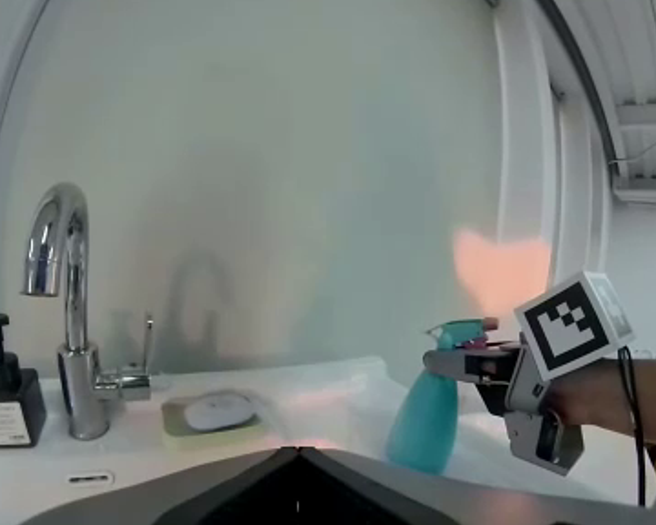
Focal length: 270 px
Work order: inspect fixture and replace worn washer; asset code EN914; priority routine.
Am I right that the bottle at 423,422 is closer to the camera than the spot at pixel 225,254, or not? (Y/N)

Y

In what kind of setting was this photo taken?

A white washbasin area

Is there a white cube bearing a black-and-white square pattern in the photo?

Yes, there is.

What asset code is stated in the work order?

EN914

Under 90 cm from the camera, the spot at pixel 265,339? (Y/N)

Y

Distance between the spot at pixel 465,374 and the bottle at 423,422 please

8.5 cm

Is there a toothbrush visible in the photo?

No, there is no toothbrush visible.

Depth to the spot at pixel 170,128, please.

42.7 cm

